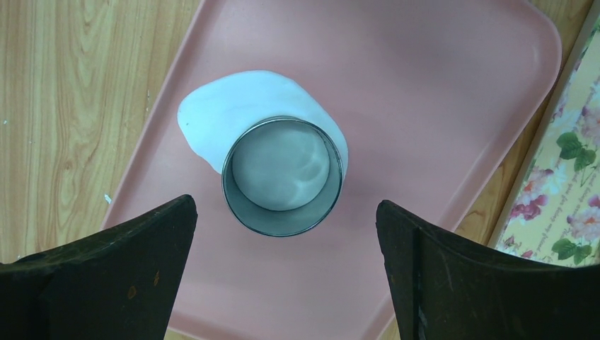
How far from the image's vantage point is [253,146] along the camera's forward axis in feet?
0.656

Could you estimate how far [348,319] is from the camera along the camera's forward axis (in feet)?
0.814

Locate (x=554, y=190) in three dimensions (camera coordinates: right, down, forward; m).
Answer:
(0.205, 0.018, 0.239)

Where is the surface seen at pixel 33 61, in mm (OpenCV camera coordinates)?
(-154, -63, 176)

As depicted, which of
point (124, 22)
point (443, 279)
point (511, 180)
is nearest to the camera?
point (443, 279)

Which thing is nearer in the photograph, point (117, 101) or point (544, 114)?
point (117, 101)

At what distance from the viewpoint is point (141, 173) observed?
20.0 centimetres

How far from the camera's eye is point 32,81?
0.179 m

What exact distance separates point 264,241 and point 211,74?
0.120 meters

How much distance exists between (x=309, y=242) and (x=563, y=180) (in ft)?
0.677

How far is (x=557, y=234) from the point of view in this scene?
24.9 centimetres

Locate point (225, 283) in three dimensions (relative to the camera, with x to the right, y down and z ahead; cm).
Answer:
(-5.4, 8.7, 22.7)

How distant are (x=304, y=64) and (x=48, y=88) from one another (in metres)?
0.156

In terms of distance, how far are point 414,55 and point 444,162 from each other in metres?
0.079

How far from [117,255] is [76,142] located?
0.150 m

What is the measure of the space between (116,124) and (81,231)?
80mm

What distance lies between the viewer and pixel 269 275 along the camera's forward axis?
22.9cm

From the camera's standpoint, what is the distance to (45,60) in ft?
0.580

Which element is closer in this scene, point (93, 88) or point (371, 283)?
point (93, 88)

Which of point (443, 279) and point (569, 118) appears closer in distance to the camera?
point (443, 279)

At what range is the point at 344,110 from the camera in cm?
20.3

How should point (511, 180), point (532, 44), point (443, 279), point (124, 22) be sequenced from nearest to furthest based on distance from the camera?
1. point (443, 279)
2. point (124, 22)
3. point (532, 44)
4. point (511, 180)

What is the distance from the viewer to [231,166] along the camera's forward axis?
0.652 feet
